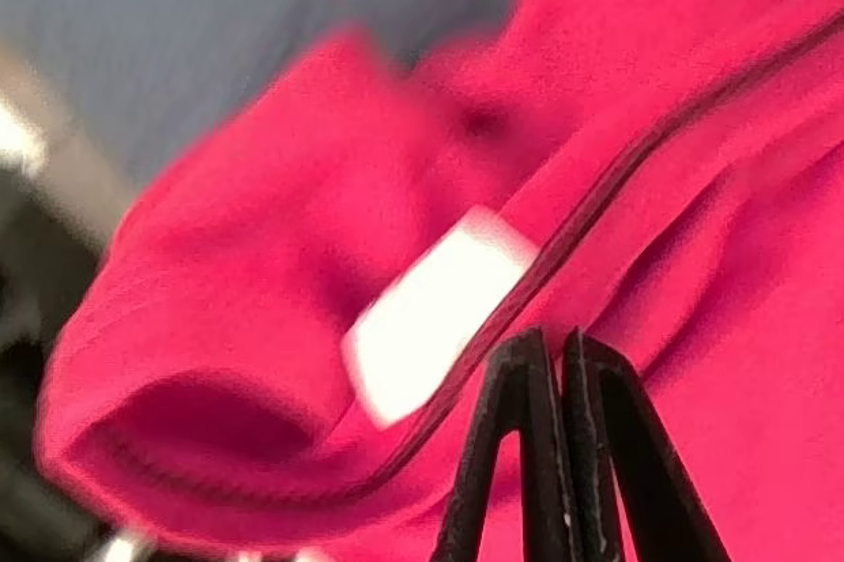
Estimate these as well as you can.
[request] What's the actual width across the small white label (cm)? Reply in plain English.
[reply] In reality, the small white label is 1.5 centimeters wide.
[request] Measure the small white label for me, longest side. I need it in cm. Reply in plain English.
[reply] Based on the photo, the length of the small white label is estimated at 3.6 centimeters.
